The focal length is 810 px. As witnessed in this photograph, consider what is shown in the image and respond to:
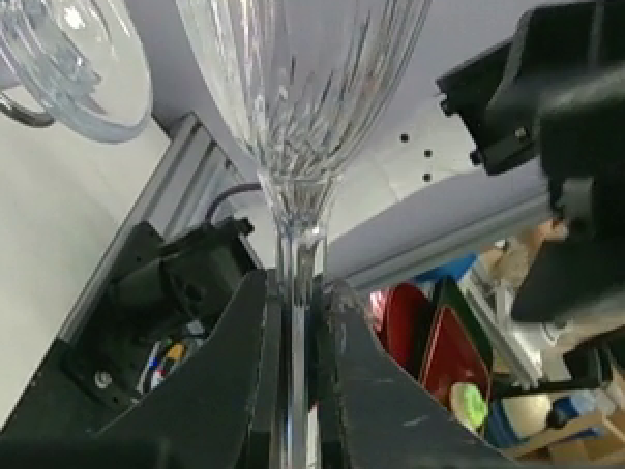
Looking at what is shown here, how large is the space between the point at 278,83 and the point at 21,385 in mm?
545

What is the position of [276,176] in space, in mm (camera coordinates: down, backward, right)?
(-8, -105, -5)

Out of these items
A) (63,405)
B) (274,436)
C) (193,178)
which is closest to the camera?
(274,436)

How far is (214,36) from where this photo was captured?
0.317 ft

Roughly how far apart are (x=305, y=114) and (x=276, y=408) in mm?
36

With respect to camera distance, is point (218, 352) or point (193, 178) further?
point (193, 178)

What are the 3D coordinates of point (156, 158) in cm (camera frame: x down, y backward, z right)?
(-8.2, -85.5, -16.7)

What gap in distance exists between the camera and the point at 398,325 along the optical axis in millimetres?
1140

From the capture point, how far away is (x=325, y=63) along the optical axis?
9.7 centimetres

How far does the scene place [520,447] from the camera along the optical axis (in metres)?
2.92

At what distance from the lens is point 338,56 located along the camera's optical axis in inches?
3.82

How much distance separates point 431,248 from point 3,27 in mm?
839

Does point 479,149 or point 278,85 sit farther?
point 479,149

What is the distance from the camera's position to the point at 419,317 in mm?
1212

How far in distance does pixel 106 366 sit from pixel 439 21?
0.48 meters

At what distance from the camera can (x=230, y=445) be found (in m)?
0.08

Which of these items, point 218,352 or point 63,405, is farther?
point 63,405

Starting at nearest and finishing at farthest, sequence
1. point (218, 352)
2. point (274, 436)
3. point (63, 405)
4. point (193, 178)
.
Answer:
point (274, 436)
point (218, 352)
point (63, 405)
point (193, 178)

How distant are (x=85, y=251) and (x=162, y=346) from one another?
11.0cm

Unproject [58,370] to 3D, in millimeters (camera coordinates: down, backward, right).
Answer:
(104, -618, -194)

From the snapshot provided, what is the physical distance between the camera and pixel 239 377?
96 mm

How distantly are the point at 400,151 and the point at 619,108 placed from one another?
0.37 metres

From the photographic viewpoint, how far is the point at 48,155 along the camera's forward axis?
0.71 m
